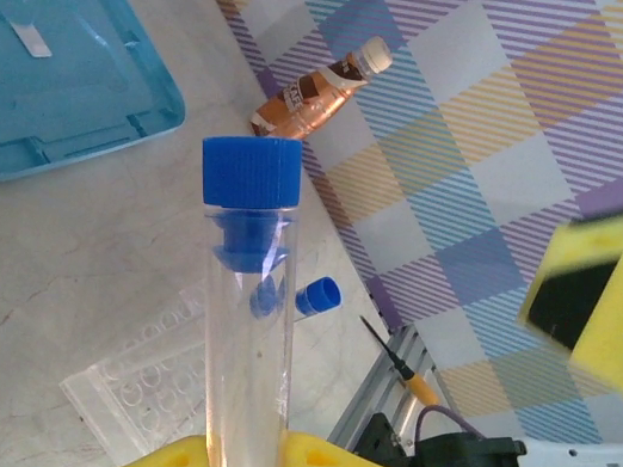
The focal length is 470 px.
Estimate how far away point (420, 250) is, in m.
0.666
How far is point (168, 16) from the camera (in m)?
0.508
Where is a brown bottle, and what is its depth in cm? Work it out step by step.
Pixel: (315, 92)
Opposite edges: (309, 73), (336, 112)
Span in pixels = √((336 − 309)² + (112 − 73)²) = 47 px
Physical span ≈ 5.1 cm
Depth = focal length × physical span / span in pixels = 470 × 5.1 / 47 = 51.0 cm
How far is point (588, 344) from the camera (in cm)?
9.6
